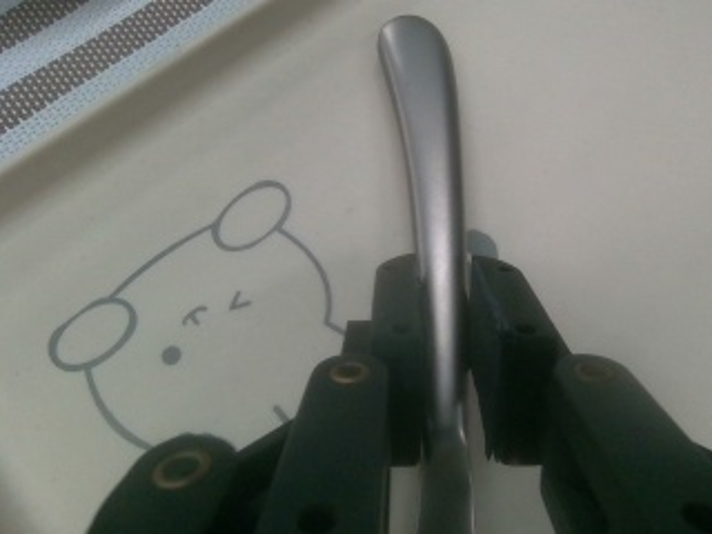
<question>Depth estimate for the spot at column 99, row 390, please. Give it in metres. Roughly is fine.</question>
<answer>The camera is 0.12 metres from the spot at column 99, row 390.</answer>
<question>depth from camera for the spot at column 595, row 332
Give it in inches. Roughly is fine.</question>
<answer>Around 5 inches.</answer>
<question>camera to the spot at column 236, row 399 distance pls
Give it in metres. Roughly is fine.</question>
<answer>Estimated at 0.12 metres.</answer>
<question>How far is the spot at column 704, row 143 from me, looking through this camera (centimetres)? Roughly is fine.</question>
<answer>Looks like 13 centimetres.</answer>
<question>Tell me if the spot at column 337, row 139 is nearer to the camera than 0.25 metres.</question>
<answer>yes</answer>
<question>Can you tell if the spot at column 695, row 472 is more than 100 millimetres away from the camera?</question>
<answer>no</answer>
